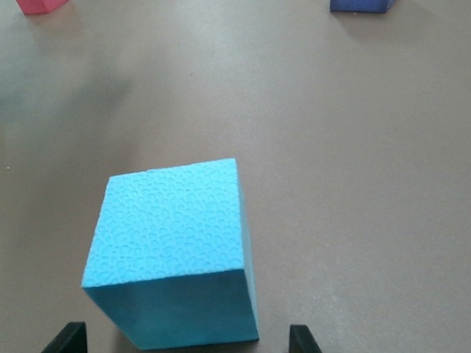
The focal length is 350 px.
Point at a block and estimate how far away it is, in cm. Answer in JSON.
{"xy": [169, 272], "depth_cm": 12.4}
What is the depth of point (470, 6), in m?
0.332
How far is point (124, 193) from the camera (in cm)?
15.6
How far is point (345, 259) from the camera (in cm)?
18.5
